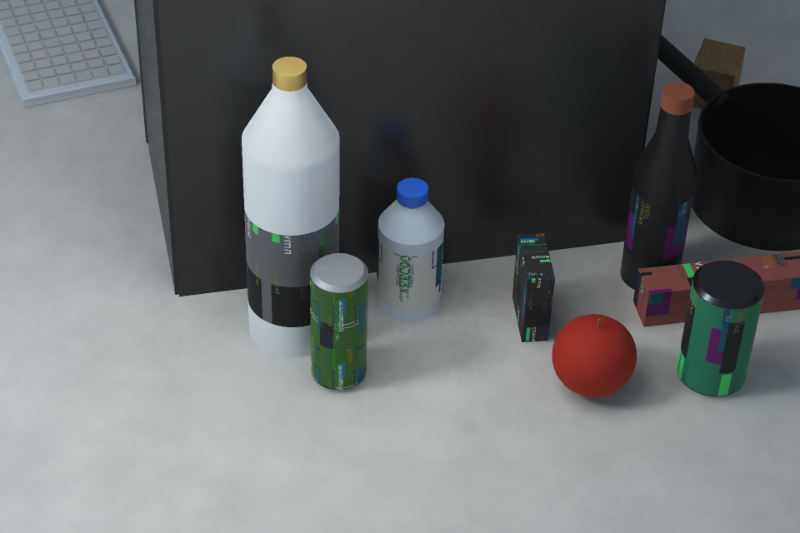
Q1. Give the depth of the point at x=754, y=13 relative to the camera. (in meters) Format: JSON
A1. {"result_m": 2.21}

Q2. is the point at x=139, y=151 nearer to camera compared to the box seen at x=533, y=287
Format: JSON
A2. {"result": false}

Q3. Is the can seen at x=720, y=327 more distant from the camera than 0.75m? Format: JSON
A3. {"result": true}

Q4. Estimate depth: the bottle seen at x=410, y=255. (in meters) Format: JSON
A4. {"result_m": 1.72}

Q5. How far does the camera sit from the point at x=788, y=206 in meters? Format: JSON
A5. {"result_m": 1.83}

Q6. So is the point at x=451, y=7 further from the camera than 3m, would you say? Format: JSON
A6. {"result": false}

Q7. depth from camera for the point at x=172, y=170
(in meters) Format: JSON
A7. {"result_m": 1.69}

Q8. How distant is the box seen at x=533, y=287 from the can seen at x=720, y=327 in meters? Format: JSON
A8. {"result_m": 0.18}

